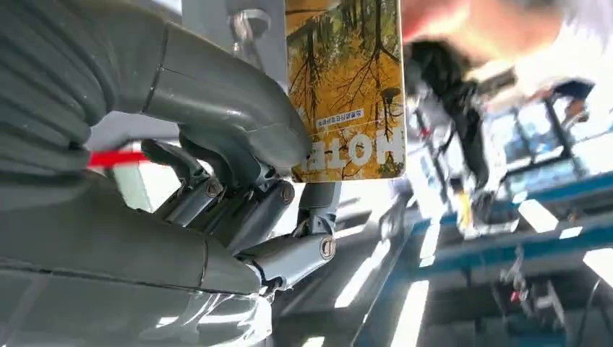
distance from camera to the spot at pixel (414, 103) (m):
1.73
